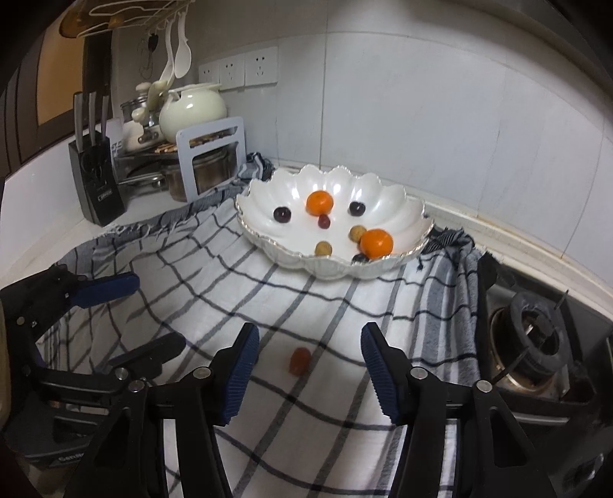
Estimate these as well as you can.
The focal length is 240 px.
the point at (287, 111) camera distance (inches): 17
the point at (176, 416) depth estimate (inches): 2
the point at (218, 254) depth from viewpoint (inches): 13
